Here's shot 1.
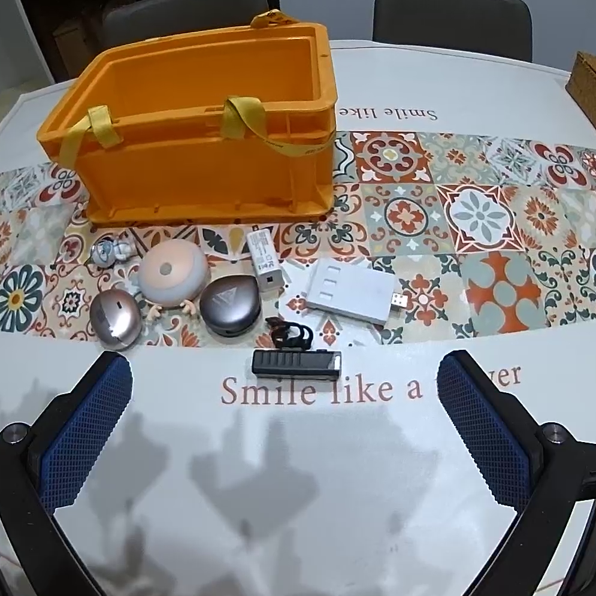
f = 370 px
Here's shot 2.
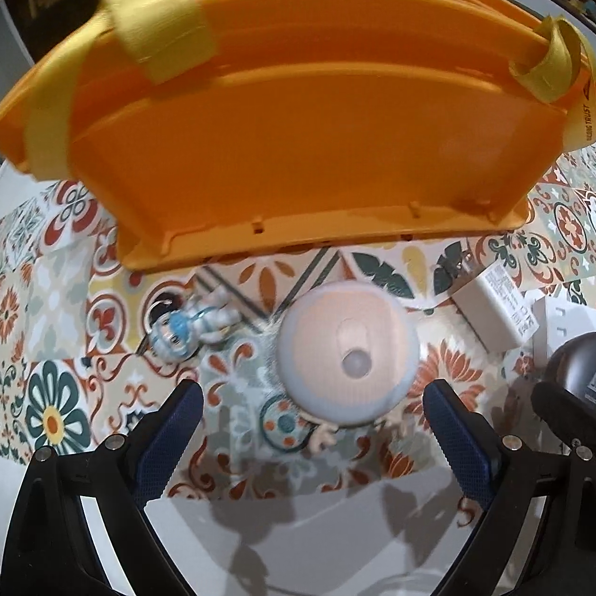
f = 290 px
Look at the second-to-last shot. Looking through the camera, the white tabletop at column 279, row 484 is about 25.3 cm away.
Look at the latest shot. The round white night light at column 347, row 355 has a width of 6.8 cm.
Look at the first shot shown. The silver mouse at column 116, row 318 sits 31.2 cm from the camera.
